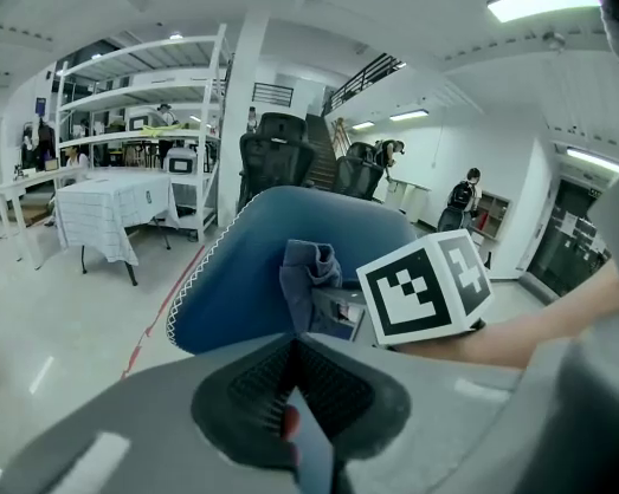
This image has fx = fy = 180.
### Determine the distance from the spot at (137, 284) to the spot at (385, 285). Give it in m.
around 1.41 metres

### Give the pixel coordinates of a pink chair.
no pink chair in this image

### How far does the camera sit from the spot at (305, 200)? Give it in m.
around 0.24 metres

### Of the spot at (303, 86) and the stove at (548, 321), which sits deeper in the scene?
not found

